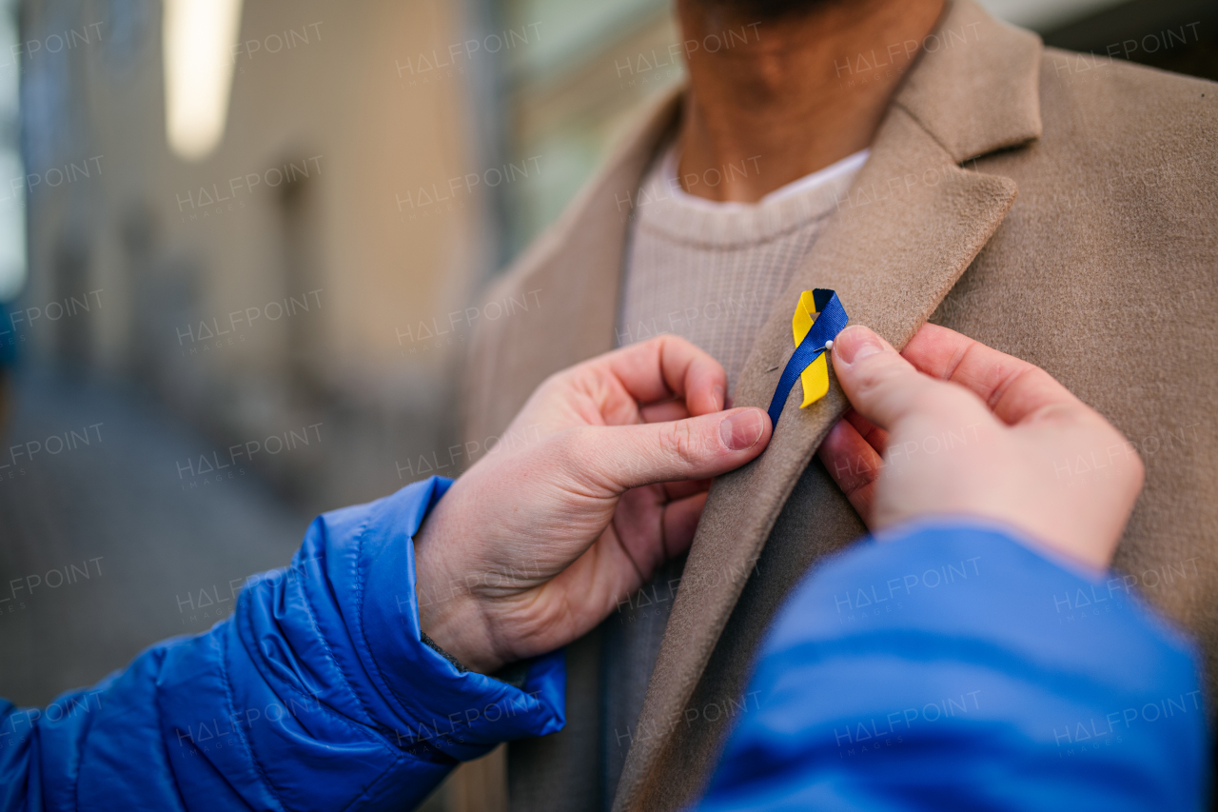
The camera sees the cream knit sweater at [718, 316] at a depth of 0.323 metres.
